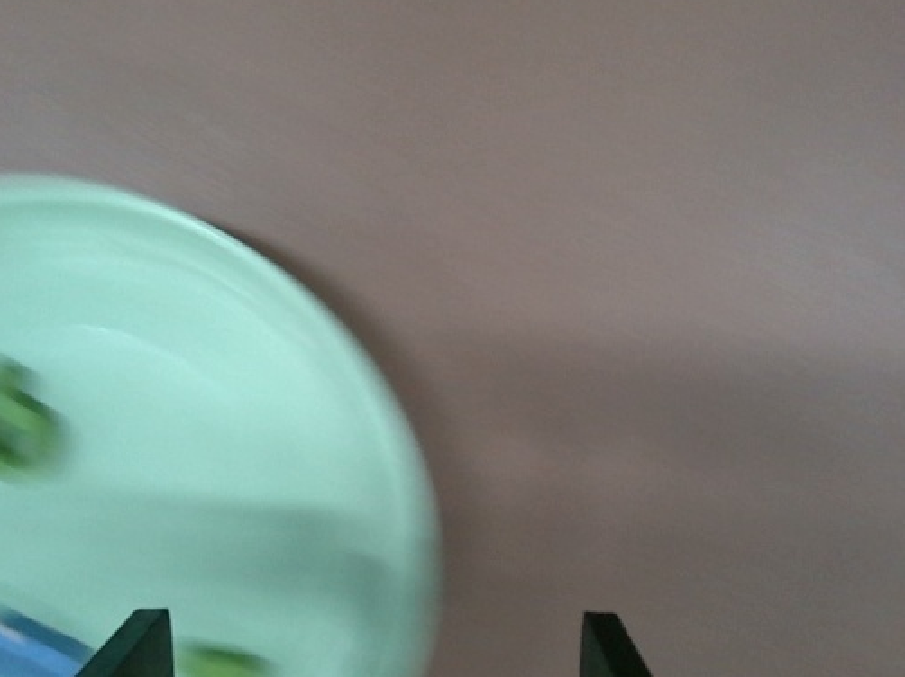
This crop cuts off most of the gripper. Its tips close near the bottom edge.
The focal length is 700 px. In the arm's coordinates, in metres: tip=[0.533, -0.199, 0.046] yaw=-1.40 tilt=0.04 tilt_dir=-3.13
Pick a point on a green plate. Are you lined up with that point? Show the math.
Green plate: at (103, 416)
Spot straight below the gripper: (385, 587)
Error right in the picture ≈ -0.084 m
Error up in the picture ≈ 0.050 m
Picture right, in the arm's axes = (cos(yaw), sin(yaw)) = (cos(-1.40), sin(-1.40)) = (0.170, -0.985)
Picture up, in the arm's axes = (-sin(yaw), cos(yaw)) = (0.985, 0.170)
Move = error right × picture right + error up × picture up = -0.084 × (0.170, -0.985) + 0.050 × (0.985, 0.170) = (0.035, 0.091) m
Goal = tip + move = (0.533, -0.199) + (0.035, 0.091) = (0.568, -0.108) m
Length of the move = √(0.035² + 0.091²) = 0.097 m
Lined up (within 0.02 m)? 0.097 ≥ 0.02, so no
